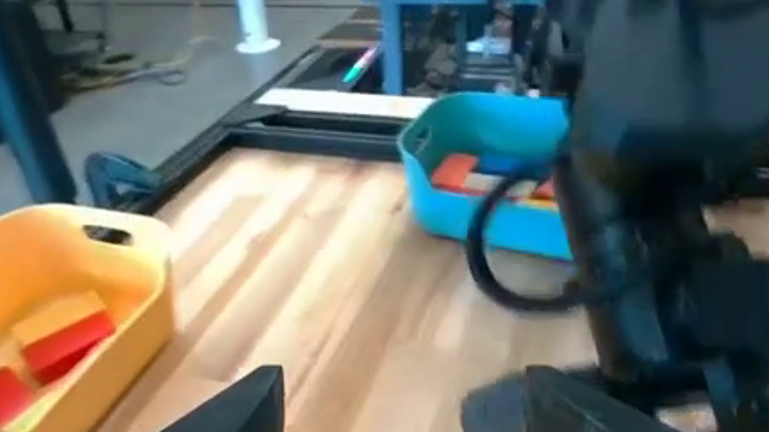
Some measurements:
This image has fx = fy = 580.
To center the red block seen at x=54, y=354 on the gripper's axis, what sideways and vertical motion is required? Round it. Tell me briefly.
It's 22 centimetres to the left and 12 centimetres down.
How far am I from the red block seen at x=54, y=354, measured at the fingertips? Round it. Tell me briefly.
I'd put it at 35 centimetres.
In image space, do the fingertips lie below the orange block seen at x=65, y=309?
Yes.
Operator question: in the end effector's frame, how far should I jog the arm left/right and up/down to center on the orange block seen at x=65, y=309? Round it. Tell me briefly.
You'd move 23 centimetres to the left and 10 centimetres down.
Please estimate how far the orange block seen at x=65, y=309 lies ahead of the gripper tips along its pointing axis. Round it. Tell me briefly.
The orange block seen at x=65, y=309: 31 centimetres.
